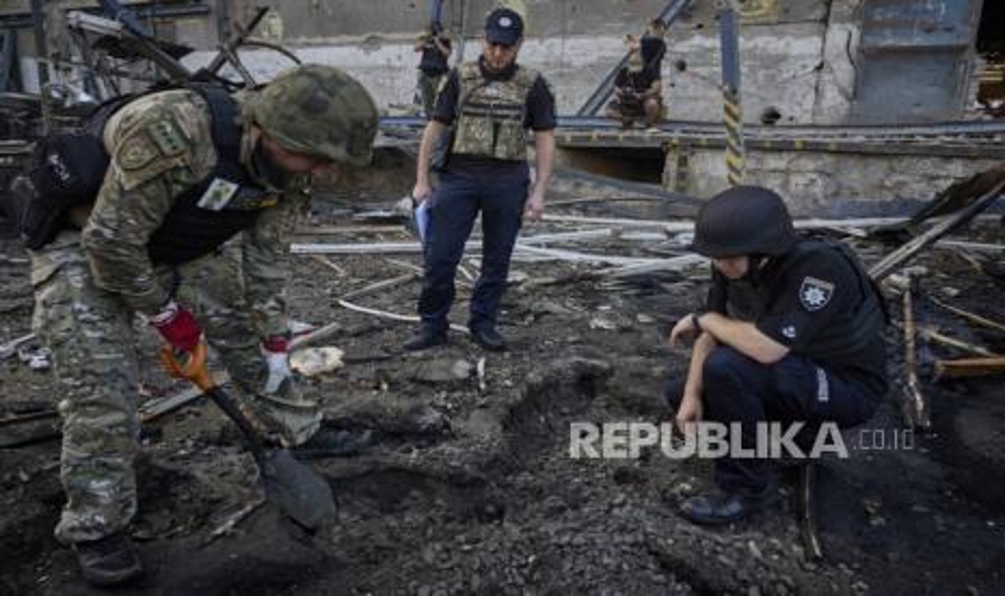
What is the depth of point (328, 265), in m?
6.305
